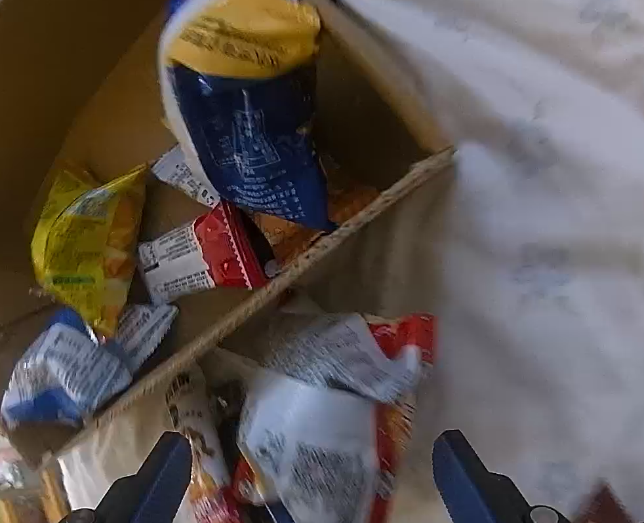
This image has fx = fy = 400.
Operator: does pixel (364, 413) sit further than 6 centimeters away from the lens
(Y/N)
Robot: Y
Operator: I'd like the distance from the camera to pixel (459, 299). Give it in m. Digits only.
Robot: 0.15
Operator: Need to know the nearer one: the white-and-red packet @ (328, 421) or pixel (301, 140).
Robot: white-and-red packet @ (328, 421)
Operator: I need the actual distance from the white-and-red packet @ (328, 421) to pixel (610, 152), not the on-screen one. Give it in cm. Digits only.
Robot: 13
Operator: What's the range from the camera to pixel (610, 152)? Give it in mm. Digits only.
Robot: 115
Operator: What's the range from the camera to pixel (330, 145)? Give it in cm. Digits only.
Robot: 18
